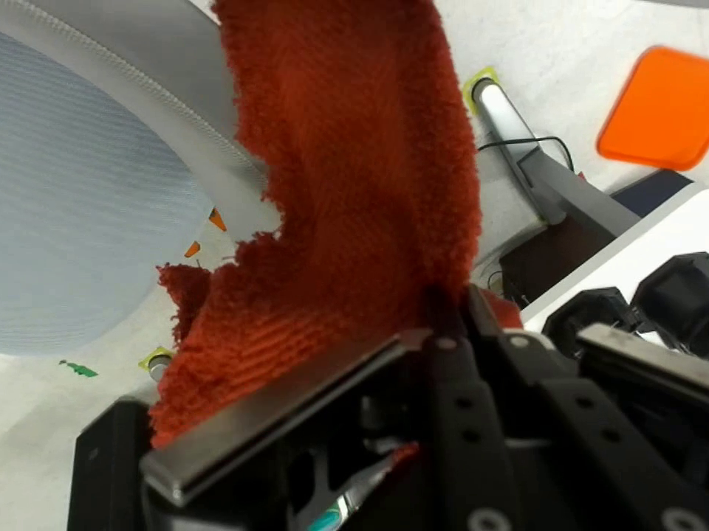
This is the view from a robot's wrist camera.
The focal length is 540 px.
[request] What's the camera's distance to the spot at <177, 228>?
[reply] It's 29.0 in away.
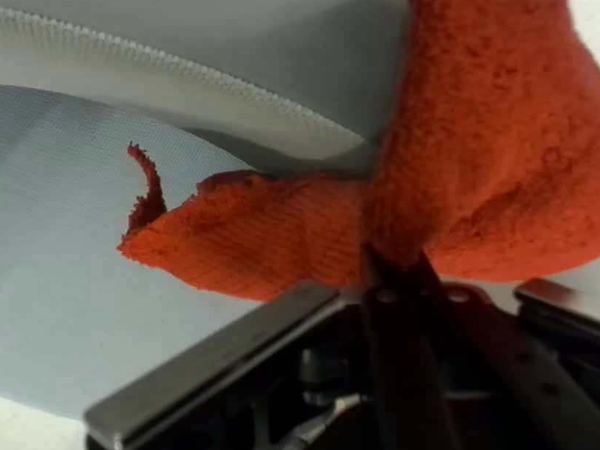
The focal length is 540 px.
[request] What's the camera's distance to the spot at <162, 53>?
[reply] It's 6.0 in away.
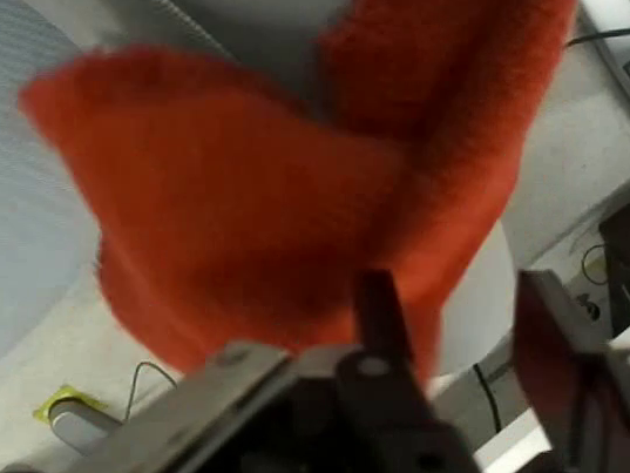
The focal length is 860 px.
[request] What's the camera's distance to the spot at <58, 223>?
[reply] It's 29.0 in away.
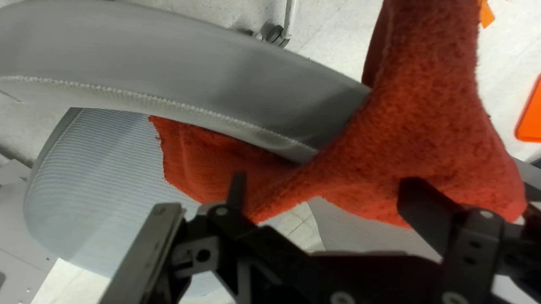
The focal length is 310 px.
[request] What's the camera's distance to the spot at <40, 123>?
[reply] It's 37.1 in away.
